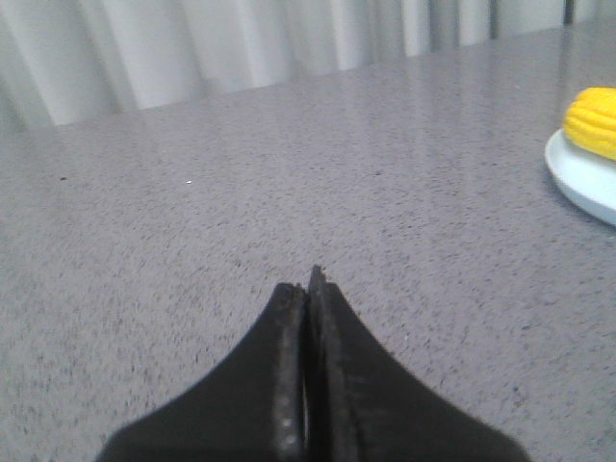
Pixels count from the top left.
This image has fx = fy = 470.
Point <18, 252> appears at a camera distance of 408 mm.
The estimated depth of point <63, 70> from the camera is 681 mm.
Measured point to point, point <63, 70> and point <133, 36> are 120 mm apart.
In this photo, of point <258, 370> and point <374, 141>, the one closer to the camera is point <258, 370>.
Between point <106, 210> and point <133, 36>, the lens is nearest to point <106, 210>.
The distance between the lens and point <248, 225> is 384 mm.
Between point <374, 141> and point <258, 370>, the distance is 419 mm.
